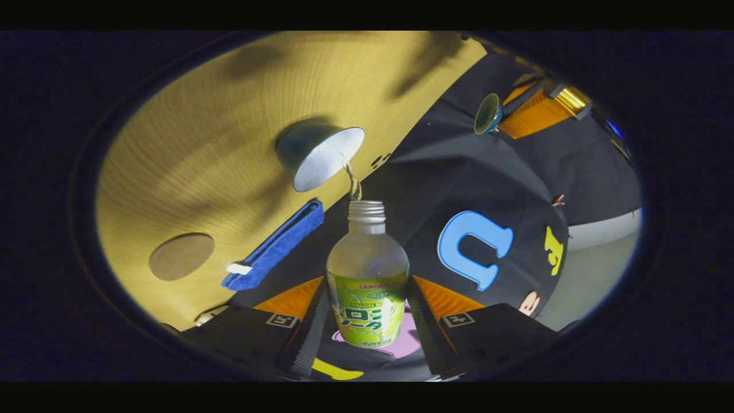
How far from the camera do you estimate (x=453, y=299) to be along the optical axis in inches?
3.97

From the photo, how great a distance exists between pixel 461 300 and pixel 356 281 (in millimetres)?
69

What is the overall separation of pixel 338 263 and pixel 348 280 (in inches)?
0.58

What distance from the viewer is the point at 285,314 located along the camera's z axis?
89mm

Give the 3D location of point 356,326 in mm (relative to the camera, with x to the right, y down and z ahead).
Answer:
(-5, 87, 123)

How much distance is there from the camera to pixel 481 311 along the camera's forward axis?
7.5cm

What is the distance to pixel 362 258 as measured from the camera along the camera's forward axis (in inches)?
4.70

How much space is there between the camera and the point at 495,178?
52.2 centimetres

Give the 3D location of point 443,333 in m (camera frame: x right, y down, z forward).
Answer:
(0.037, 0.057, 0.067)

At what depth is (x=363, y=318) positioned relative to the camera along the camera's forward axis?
0.392ft

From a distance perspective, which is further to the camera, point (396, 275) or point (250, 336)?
point (396, 275)

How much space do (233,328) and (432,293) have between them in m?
0.120

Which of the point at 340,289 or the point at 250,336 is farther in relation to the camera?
the point at 340,289

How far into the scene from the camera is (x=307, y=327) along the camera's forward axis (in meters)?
0.079

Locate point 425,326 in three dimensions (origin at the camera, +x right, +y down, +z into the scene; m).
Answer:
(0.035, 0.064, 0.087)

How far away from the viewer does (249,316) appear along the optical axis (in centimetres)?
7.2

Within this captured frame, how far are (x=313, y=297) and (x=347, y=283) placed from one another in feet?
0.085

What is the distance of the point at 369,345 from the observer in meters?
0.127

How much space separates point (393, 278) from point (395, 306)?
0.029m

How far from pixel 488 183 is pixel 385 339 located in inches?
24.86

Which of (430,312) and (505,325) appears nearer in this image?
(505,325)
